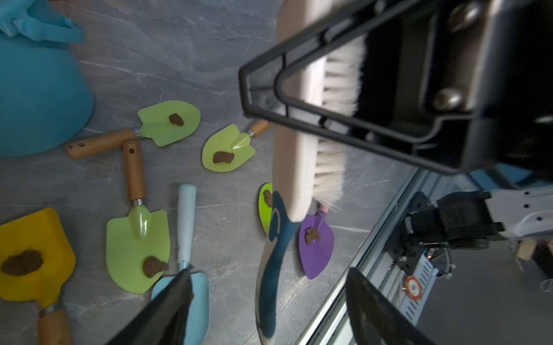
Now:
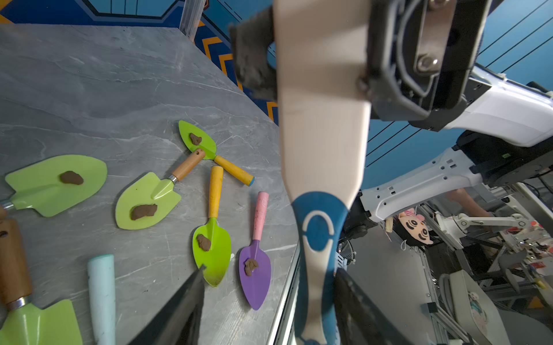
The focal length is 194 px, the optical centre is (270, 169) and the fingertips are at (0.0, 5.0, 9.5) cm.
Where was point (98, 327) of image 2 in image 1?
[180, 238]
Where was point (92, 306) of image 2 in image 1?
[178, 221]
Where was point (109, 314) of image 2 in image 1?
[188, 231]
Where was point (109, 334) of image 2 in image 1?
[187, 246]
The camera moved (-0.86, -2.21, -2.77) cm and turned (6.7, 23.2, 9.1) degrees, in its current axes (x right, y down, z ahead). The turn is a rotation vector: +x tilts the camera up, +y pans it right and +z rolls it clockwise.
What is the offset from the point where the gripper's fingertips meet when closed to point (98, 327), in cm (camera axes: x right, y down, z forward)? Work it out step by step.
Match in image 1: (180, 238)
Lens distortion: small
Without the rotation = (180, 238) rotated by (-6.7, -23.2, -9.1) degrees = (64, 323)
Shift in x = 64 - 98 = -34 px
Pixels from centre = 64 - 270 = -206 px
Depth = (focal length · move right - pixels from centre · move ahead) / shift = (194 · (-0.86) - (-206) · (-2.77)) / (-34) = (-166.84 - 570.62) / (-34) = -737.46 / (-34) = 21.7 cm
Right of the camera ≈ -19.3 cm
Down from the camera ≈ 16.6 cm
Offset = (right, down, depth) - fingertips = (-19.3, 16.6, 21.7) - (0.0, 5.0, 9.5) = (-19.3, 11.6, 12.2) cm
If I closed now, would that point be between the fingertips? no
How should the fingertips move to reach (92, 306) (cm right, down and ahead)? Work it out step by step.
Match in image 1: (178, 221)
Lens distortion: small
Without the rotation = (178, 221) rotated by (-6.7, -23.2, -9.1) degrees = (58, 299)
Shift in x = 58 - 92 = -34 px
Pixels from centre = 58 - 270 = -212 px
Depth = (focal length · move right - pixels from centre · move ahead) / shift = (194 · (-0.86) - (-212) · (-2.77)) / (-34) = (-166.84 - 587.24) / (-34) = -754.08 / (-34) = 22.2 cm
Right of the camera ≈ -20.4 cm
Down from the camera ≈ 14.7 cm
Offset = (right, down, depth) - fingertips = (-20.4, 14.7, 22.2) - (0.0, 5.0, 9.5) = (-20.4, 9.7, 12.7) cm
If I closed now, would that point be between the fingertips? no
